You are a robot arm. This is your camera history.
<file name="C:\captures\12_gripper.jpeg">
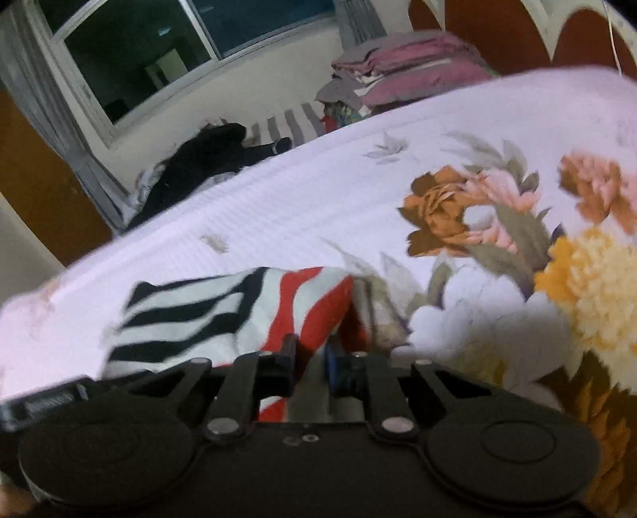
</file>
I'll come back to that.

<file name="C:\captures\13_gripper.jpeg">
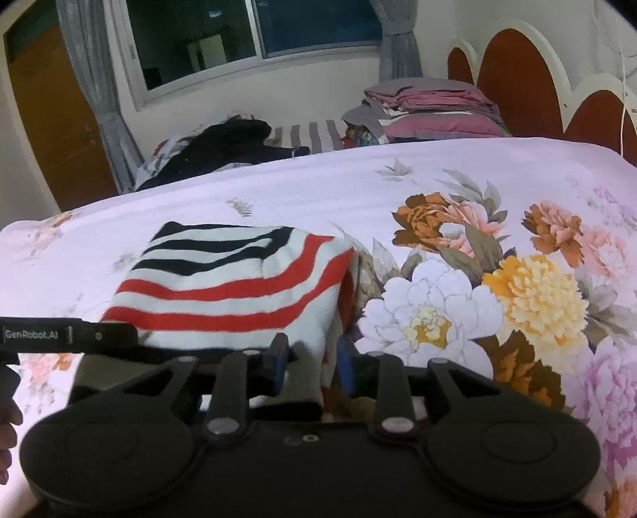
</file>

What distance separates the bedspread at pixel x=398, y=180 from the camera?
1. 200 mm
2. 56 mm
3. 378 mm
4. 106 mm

3.

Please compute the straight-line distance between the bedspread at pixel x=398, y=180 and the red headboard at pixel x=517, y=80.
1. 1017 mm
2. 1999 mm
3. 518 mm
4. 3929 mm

1.

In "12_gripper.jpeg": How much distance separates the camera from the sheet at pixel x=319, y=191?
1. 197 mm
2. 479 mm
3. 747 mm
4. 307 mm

4.

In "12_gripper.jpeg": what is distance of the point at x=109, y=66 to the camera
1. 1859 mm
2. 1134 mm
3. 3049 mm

2.

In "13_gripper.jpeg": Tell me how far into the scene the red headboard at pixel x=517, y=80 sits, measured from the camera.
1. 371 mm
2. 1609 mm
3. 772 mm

3.

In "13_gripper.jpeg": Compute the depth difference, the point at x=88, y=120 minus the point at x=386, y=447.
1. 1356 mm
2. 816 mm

1.

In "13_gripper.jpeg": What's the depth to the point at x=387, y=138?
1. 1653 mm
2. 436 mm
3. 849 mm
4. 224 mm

3.

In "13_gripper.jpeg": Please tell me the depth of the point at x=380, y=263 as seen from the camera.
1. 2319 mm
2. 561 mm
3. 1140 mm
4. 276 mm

4.

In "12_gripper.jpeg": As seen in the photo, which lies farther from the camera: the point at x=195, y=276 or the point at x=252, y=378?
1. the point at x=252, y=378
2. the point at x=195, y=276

2.

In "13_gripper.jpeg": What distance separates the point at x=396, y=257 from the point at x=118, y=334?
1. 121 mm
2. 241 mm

2.

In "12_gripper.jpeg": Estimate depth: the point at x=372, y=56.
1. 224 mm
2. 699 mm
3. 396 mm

2.

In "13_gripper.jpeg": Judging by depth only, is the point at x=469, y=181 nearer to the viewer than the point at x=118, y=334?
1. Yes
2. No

2.

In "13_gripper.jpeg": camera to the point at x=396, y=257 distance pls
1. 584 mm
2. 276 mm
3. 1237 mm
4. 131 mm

2.

